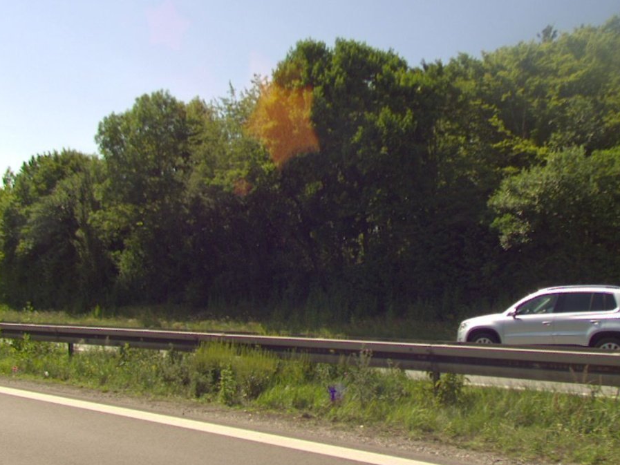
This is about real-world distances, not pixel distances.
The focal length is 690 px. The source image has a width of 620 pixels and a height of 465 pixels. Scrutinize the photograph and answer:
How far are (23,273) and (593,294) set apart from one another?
45.0 metres

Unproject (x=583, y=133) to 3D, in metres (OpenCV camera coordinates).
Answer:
(12.86, -4.49, 33.52)

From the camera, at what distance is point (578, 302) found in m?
28.5

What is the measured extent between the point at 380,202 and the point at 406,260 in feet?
9.98

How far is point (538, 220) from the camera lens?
94.4 ft

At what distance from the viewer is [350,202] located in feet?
112

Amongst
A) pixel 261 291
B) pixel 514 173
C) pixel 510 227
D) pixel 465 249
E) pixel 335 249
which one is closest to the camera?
pixel 510 227

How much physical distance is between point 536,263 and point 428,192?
22.1 ft

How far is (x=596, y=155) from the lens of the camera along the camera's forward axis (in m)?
30.2

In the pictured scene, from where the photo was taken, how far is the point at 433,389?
8564 millimetres

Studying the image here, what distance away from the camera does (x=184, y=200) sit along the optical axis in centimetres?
4090

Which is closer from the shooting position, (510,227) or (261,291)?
(510,227)

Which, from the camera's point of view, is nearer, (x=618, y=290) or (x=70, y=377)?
(x=70, y=377)

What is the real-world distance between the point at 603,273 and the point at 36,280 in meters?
43.9

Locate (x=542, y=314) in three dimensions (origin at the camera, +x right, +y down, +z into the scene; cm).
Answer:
(953, 330, 2852)

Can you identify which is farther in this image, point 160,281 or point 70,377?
point 160,281

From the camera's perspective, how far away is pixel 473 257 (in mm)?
31415

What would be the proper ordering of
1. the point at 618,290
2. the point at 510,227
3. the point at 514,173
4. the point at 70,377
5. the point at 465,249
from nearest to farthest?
the point at 70,377
the point at 618,290
the point at 510,227
the point at 465,249
the point at 514,173

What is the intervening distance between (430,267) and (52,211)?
3316cm

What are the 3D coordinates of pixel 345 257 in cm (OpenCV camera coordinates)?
(191, 137, 3804)

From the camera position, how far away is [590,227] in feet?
95.5

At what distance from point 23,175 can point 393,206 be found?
4048cm

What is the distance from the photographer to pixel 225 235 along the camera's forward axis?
4092 centimetres
